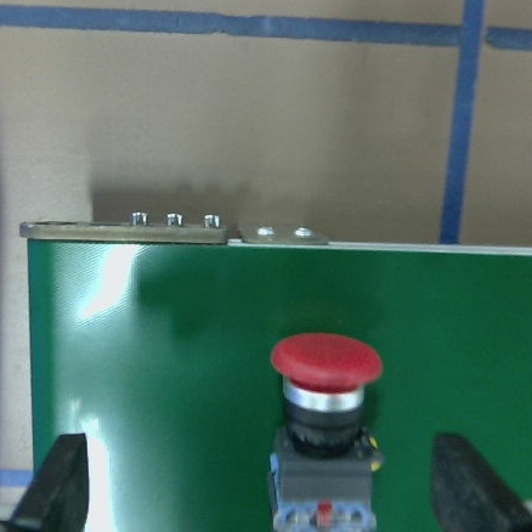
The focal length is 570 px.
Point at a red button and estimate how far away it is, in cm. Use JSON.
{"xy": [322, 362], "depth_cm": 22.5}
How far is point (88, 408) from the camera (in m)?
0.24
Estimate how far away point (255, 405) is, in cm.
23.7
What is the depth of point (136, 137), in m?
0.28
